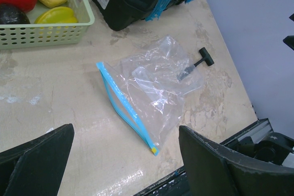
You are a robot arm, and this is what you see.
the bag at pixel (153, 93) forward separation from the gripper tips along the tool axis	25.6 centimeters
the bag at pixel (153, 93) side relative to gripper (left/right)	Right
